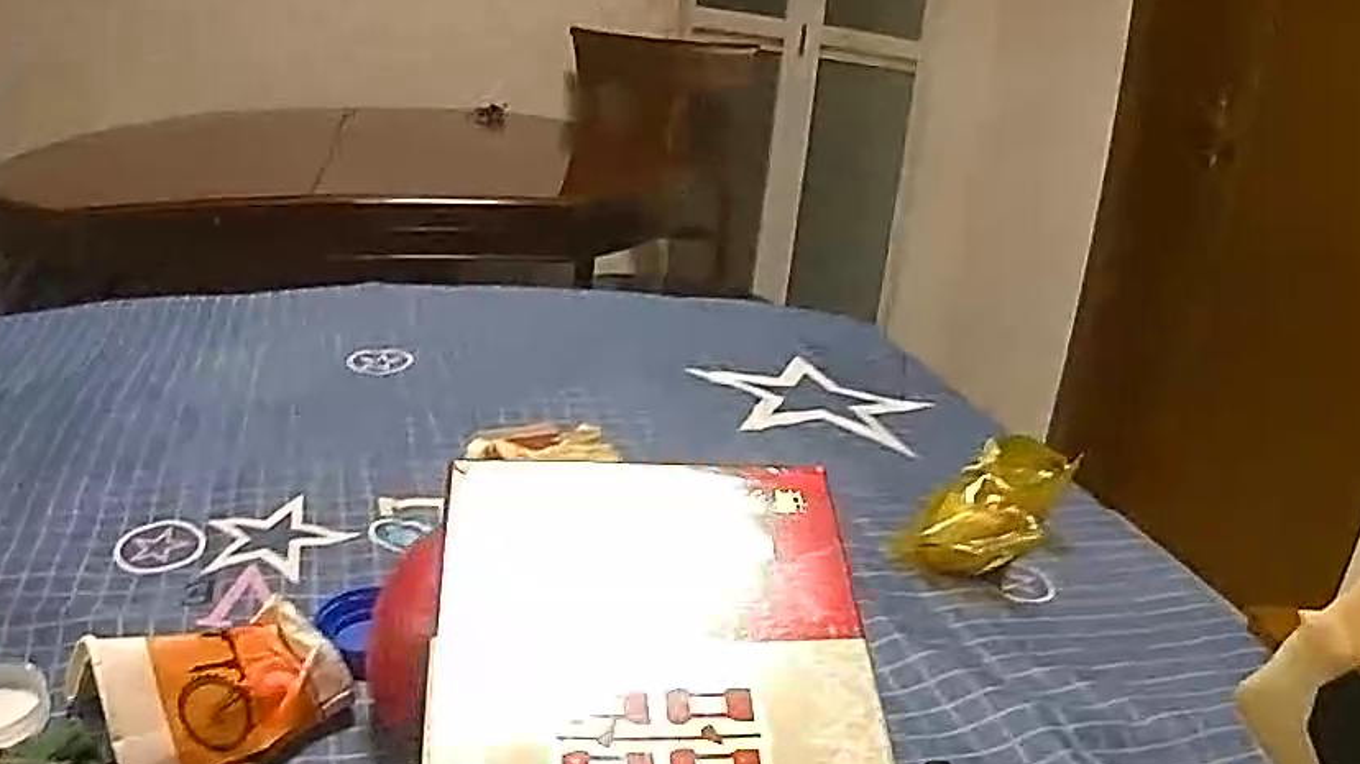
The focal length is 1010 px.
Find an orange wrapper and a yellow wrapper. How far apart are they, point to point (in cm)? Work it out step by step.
Orange wrapper: at (197, 713), depth ≈ 26.9 cm
Yellow wrapper: at (983, 521), depth ≈ 42.2 cm
Offset in the image plane ≈ 27.9 cm
Depth offset = 42.2 - 26.9 = 15.3 cm
Straight-line distance = sqrt(offset in the image plane^2 + depth offset^2) = sqrt(27.9^2 + 15.3^2) = 31.8 cm
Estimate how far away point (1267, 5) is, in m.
1.586
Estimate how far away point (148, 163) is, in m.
1.222
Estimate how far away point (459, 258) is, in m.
1.081
